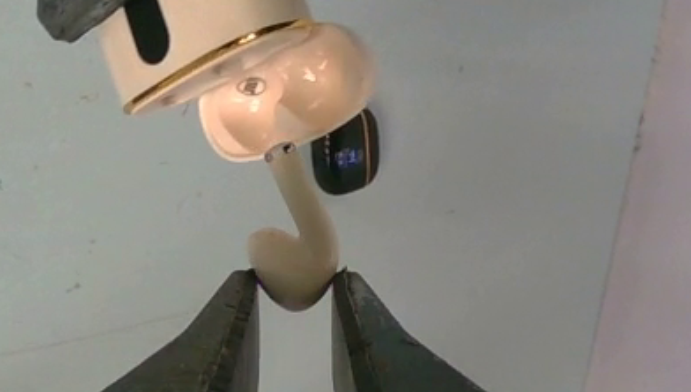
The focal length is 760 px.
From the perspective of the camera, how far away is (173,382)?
0.086m

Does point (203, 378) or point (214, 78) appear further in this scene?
point (214, 78)

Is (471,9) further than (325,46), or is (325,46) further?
(471,9)

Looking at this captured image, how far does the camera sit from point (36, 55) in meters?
0.342

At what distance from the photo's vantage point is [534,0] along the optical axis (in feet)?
1.843

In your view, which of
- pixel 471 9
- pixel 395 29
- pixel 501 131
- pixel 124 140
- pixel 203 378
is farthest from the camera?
pixel 501 131

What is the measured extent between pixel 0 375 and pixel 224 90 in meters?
0.270

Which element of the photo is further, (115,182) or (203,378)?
(115,182)

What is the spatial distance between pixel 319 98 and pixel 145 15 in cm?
3.9

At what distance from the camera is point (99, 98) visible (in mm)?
368

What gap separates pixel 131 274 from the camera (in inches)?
15.95

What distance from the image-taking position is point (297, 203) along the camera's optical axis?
0.455 feet

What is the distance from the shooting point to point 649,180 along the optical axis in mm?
721

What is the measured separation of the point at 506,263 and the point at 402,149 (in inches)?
6.74

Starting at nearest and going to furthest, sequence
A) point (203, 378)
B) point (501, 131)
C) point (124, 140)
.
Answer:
point (203, 378)
point (124, 140)
point (501, 131)

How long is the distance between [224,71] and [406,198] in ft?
1.265

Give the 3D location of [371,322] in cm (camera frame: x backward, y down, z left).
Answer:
(-11.0, 1.8, -0.3)

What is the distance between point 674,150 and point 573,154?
11.7 centimetres

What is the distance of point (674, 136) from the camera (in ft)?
2.300

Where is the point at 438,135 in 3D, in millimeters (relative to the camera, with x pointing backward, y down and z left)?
(-532, -42, -63)

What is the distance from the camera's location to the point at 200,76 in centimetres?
14.7

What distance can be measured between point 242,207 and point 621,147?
40.2 centimetres

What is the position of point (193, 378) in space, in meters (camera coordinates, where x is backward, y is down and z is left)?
(-0.087, 0.021, 0.018)
